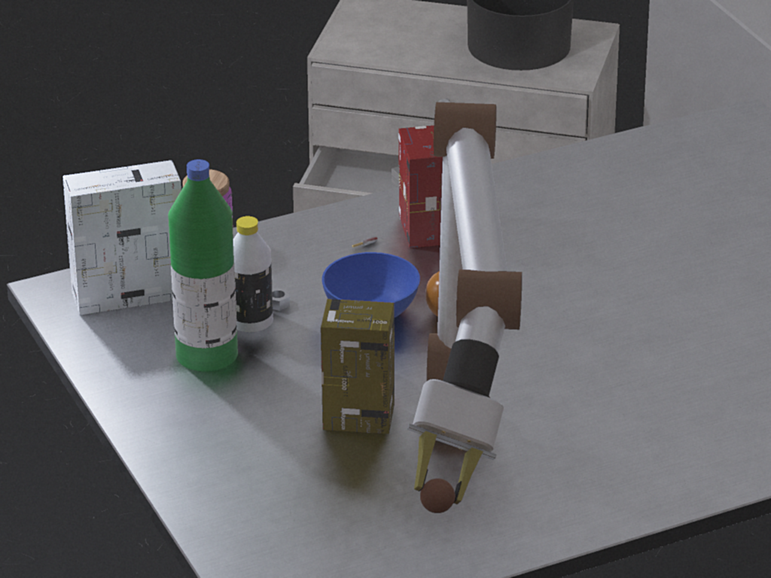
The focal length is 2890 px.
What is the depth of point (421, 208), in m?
4.285
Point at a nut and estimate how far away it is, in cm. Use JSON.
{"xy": [280, 299], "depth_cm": 417.7}
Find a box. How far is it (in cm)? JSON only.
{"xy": [358, 366], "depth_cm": 387.2}
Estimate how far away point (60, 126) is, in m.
6.122
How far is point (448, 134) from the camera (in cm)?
379.2
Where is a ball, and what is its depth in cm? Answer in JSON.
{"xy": [437, 495], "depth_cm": 350.0}
